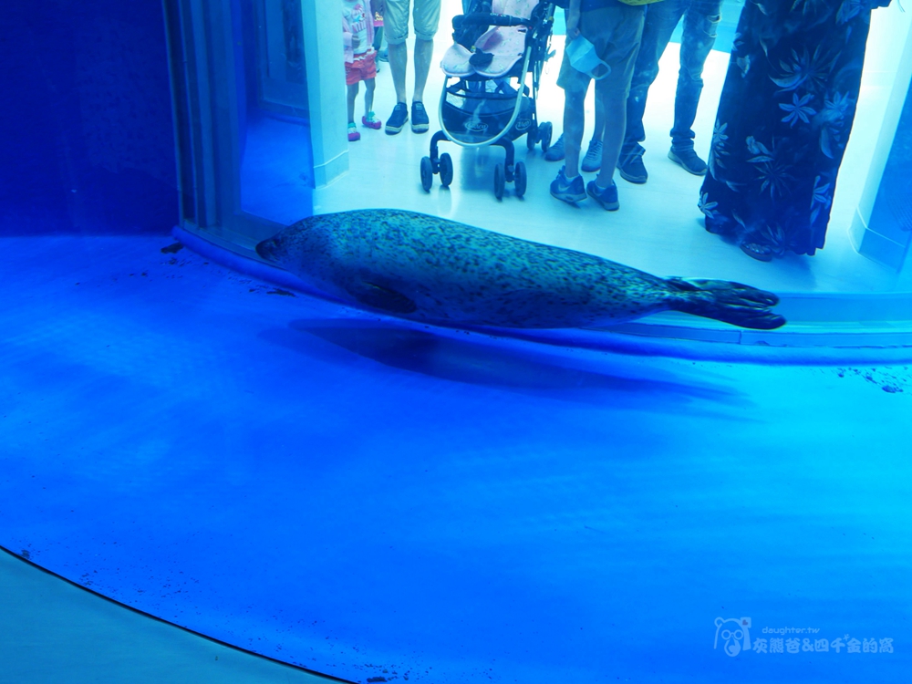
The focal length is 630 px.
**Question:** Let me know the depth of the spotted seal. (in feet)
**Answer:** 5ft

**Question:** Which is the far one, the surface at (254, 146) or the surface at (708, 98)?
**Answer:** The surface at (254, 146)

**Question:** Camera-to-surface at (584, 90) range? (in feet)
**Answer:** 6ft

**Question:** How far away from the viewer does the surface at (446, 404) sit? (in feet)
**Answer:** 5ft

**Question:** Now find how far the surface at (446, 404) is from the spotted seal near (490, 274). (in feet)
**Answer:** 1ft

**Question:** how far is it the surface at (254, 146) to the surface at (584, 90)
(in feet)
**Answer:** 4ft

